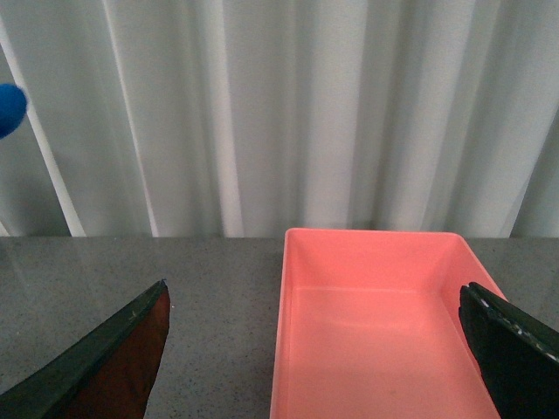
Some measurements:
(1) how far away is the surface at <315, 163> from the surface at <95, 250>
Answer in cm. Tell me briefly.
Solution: About 42.9 centimetres apart.
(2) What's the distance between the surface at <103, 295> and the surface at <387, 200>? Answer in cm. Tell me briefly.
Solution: Just about 50.4 centimetres.
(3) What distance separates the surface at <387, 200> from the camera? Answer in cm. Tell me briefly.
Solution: 63.9 centimetres or so.
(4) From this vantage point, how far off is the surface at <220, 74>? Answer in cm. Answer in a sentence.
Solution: It's 52.0 centimetres away.
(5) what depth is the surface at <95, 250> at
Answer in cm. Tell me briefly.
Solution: 63.4 centimetres.
